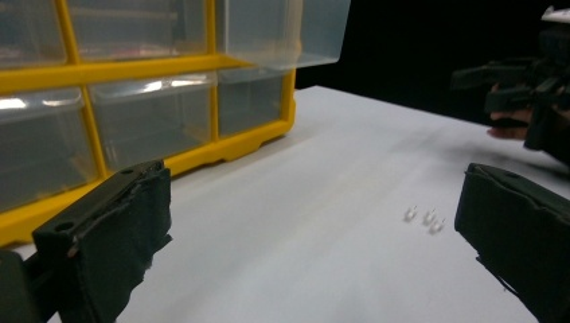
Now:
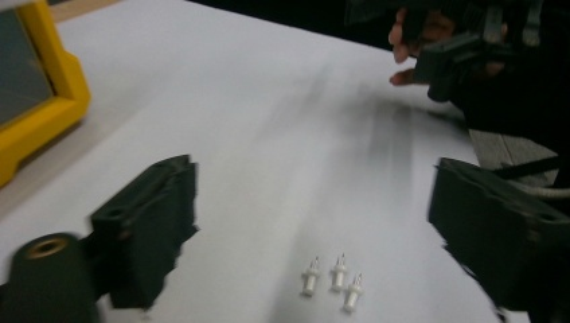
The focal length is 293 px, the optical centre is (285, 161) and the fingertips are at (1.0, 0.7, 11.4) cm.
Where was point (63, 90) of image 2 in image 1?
[285, 116]
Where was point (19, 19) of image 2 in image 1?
[281, 82]
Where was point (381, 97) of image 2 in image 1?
[483, 149]
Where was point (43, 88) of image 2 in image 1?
[277, 114]
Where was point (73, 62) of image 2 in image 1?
[294, 104]
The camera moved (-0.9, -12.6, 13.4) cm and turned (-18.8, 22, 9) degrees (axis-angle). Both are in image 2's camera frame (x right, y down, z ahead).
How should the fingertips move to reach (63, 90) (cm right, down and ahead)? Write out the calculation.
Same point in image 1: (285, 116)
Lens distortion: small
With the camera's turn undone = (285, 116) rotated by (18.8, -22, -9) degrees = (141, 9)
Disparity in y = 9 − 90 = -81 px
Pixels from centre = 9 − 161 = -152 px
Depth = (focal length × move down − pixels from centre × move ahead) ÷ disparity = (293 × (-12.6) − (-152) × 13.4) ÷ (-81) = (-3691.8 − (-2036.8)) ÷ (-81) = -1655 ÷ (-81) = 20.4 cm
Right of the camera ≈ -15.6 cm
Down from the camera ≈ -5.0 cm
Offset = (right, down, depth) − fingertips = (-15.6, -5.0, 20.4) − (1.0, 0.7, 11.4) = (-16.6, -5.7, 9.0) cm
Between the fingers? no
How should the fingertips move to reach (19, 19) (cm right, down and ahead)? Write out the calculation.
Same point in image 1: (281, 82)
Lens distortion: small
With the camera's turn undone = (281, 82) rotated by (18.8, -22, -9) degrees = (124, -40)
Disparity in x = 124 − 19 = 105 px
Pixels from centre = 124 − 285 = -161 px
Depth = (focal length × move right − pixels from centre × move ahead) ÷ disparity = (293 × (-0.9) − (-161) × 13.4) ÷ 105 = (-263.7 − (-2157.4)) ÷ 105 = 1893.7 ÷ 105 = 18.0 cm
Right of the camera = (x − centre x) × depth ÷ focal length = (19 − 285) × 18.0 ÷ 293 = -16.3 cm
Down from the camera = (y − centre y) × depth ÷ focal length = (19 − 161) × 18.0 ÷ 293 = -8.7 cm
Offset = (right, down, depth) − fingertips = (-16.3, -8.7, 18.0) − (1.0, 0.7, 11.4) = (-17.3, -9.4, 6.6) cm
Between the fingers? no
